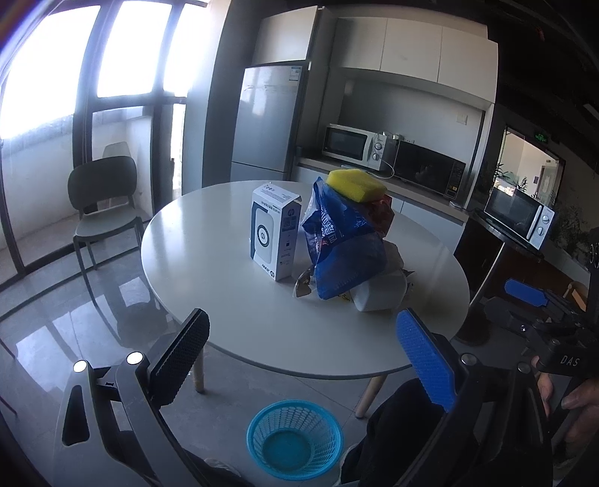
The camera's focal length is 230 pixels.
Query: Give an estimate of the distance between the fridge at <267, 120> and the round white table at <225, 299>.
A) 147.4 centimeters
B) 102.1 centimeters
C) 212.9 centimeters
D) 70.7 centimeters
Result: A)
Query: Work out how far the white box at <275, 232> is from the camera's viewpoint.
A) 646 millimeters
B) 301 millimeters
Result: B)
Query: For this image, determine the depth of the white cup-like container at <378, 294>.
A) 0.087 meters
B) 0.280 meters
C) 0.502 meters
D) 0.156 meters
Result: B)
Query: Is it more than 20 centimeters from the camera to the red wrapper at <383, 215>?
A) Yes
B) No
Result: A)
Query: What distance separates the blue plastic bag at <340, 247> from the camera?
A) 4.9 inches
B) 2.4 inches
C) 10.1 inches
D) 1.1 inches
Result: C)
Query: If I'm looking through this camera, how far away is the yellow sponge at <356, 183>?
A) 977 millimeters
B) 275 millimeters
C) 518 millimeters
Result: B)
